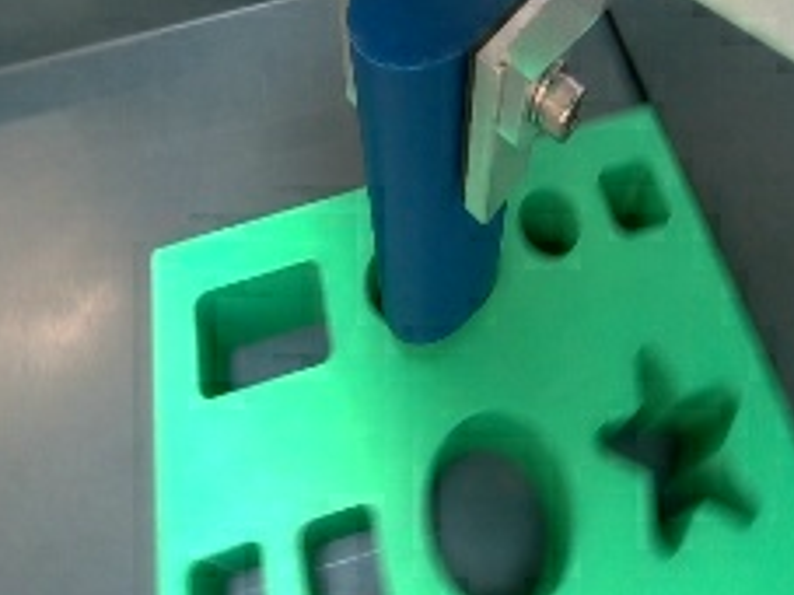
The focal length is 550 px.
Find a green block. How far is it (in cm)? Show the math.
Pixel: (613, 358)
Opposite edges: (155, 400), (781, 400)
Size in the image = 781 − 155 = 626 px
Physical size ≈ 24.0 cm
Depth = focal length × physical size ÷ size in the image = 550 × 24.0 ÷ 626 = 21.1 cm
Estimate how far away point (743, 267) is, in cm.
26.9
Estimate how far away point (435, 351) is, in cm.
21.5
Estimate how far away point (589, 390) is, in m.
0.209
